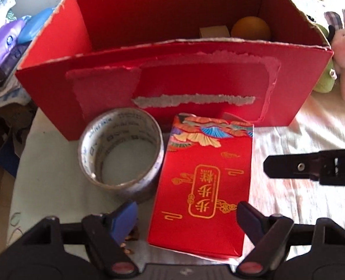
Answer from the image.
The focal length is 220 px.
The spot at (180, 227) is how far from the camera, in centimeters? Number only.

16.1

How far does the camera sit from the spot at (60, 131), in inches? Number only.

9.5

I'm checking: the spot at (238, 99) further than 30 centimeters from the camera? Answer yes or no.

no

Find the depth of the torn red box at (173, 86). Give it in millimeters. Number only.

185

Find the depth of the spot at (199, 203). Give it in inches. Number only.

6.7

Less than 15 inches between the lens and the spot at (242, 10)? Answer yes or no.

yes

